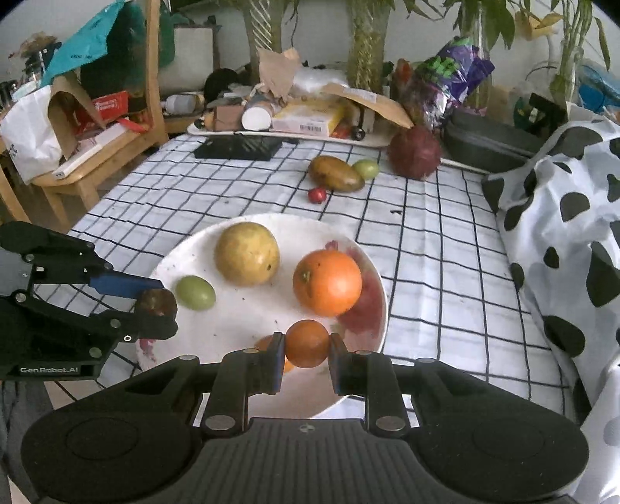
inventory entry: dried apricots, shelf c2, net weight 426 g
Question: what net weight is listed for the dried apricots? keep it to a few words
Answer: 426 g

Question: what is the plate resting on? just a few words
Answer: a checked tablecloth

Question: Can you measure the checked counter at (426, 233) to the small green fruit at (366, 169)?
Answer: 0.124 metres

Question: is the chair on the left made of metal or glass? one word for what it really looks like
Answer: wood

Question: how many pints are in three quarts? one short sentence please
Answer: there are six pints in three quarts.

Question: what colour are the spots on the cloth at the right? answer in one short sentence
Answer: the spots on the cloth are black.

